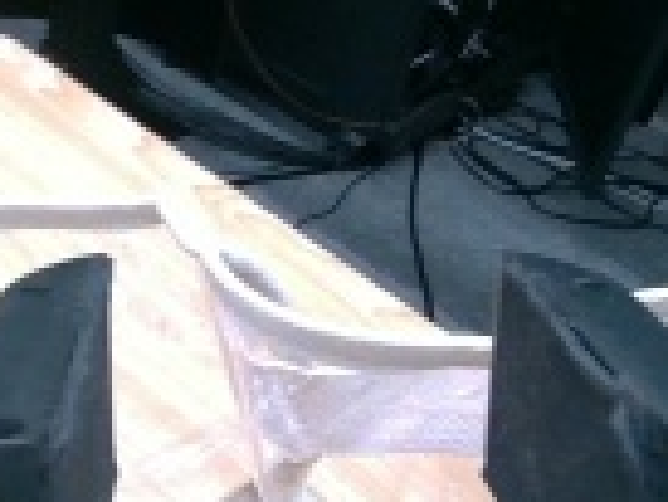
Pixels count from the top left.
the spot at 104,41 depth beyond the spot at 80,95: 1.07m
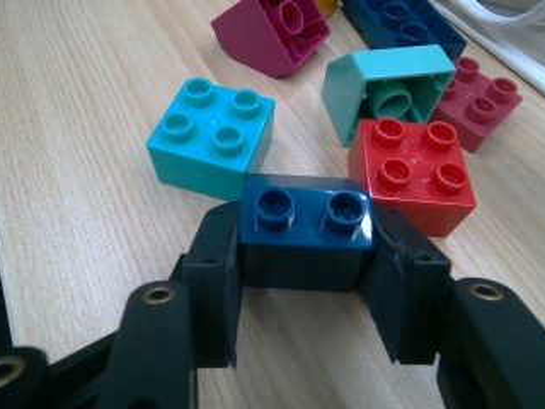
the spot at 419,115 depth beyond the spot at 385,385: 0.04m
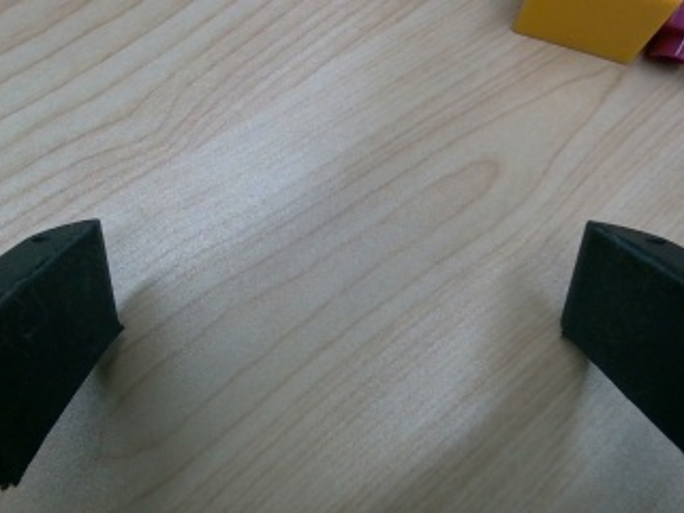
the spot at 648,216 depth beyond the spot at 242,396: 0.02m
